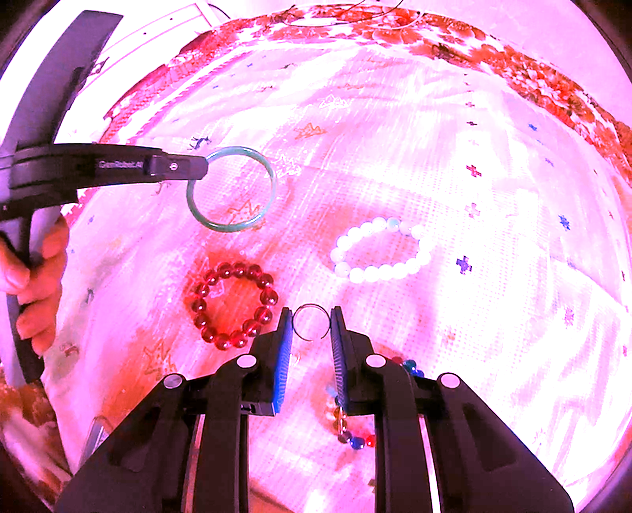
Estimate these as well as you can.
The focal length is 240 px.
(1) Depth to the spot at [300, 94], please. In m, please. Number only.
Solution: 0.305
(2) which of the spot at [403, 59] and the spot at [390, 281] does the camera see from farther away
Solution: spot at [403, 59]
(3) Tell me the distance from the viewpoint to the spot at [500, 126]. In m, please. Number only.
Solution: 0.239
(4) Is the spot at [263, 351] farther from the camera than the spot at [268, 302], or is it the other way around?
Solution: spot at [268, 302]
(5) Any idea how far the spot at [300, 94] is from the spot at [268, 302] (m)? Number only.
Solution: 0.308
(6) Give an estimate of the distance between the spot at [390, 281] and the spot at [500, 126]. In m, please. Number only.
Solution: 0.312
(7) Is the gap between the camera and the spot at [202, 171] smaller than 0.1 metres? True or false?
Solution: False.
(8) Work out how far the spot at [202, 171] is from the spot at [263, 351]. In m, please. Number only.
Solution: 0.144
